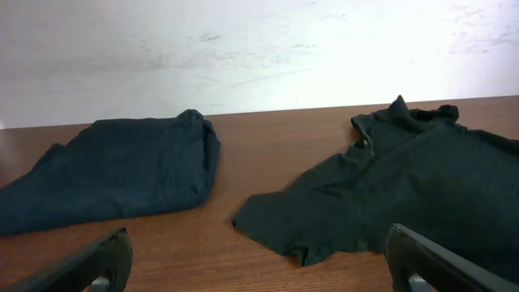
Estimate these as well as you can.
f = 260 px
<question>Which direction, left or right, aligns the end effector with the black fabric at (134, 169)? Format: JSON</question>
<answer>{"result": "left"}</answer>
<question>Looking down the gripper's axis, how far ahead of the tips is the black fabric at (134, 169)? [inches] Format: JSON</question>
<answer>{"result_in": 9.8}</answer>
